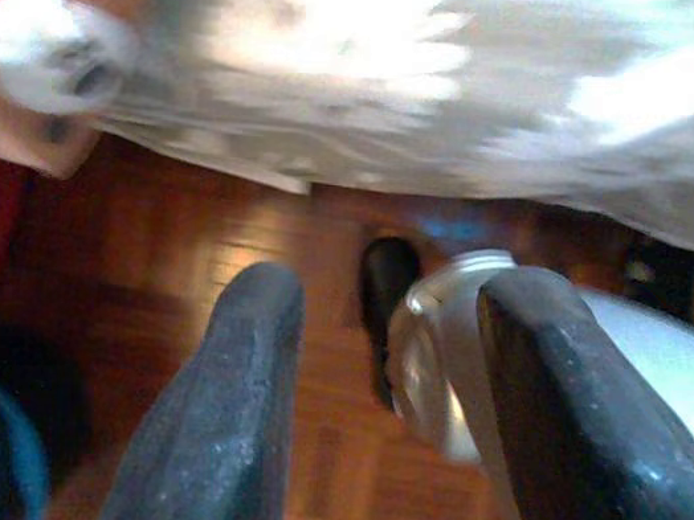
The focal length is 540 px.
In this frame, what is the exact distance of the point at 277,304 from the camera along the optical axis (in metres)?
0.083

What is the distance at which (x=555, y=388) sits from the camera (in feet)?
0.218

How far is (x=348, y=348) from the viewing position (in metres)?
0.641

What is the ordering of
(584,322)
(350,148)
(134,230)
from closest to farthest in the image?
(584,322), (350,148), (134,230)

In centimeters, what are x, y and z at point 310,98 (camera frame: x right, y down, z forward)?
(-1.5, -6.7, 22.4)

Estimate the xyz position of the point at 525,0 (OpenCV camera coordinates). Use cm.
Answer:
(6.3, -9.2, 18.9)

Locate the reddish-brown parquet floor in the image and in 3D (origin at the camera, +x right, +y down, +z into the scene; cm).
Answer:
[190,290], at (-18.8, 3.6, 64.6)

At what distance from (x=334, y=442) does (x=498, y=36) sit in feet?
1.847

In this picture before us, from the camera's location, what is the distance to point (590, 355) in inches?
2.65

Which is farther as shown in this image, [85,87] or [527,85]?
[527,85]

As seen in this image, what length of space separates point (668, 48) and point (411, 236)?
1.421ft

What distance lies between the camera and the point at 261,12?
0.652 ft

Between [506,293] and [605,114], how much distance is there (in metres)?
0.165

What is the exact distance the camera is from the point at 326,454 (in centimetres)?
66.9

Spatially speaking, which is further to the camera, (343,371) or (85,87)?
(343,371)

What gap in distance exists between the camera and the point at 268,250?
24.94 inches

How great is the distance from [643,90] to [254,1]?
0.153 metres

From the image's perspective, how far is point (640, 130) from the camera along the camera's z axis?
0.731ft
